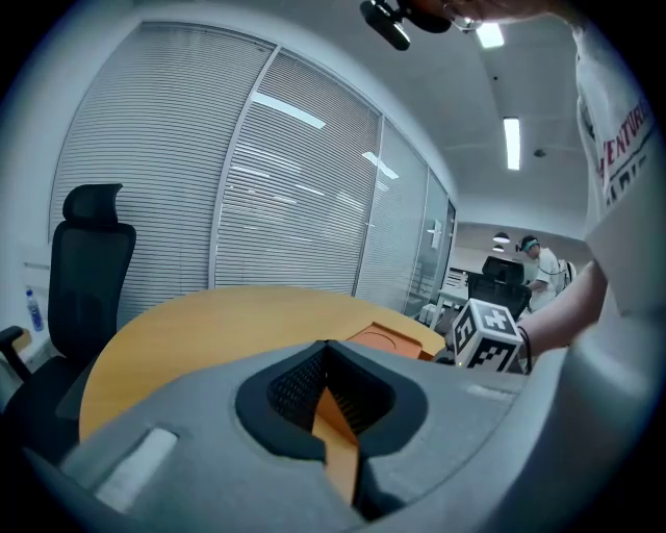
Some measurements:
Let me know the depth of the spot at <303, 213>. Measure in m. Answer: Looking through the camera, the spot at <303, 213> is about 0.971 m away.
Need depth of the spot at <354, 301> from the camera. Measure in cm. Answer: Relative to the camera, the spot at <354, 301> sits at a depth of 84.3 cm.
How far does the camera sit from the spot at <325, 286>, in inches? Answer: From the viewpoint of this photo, the spot at <325, 286> is 47.2 in away.
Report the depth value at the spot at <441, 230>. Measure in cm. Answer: The spot at <441, 230> lies at roughly 254.8 cm from the camera.
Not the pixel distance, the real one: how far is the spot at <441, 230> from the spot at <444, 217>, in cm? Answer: The real-world distance between the spot at <441, 230> and the spot at <444, 217> is approximately 29.5 cm.
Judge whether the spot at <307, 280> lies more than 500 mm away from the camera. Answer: Yes.
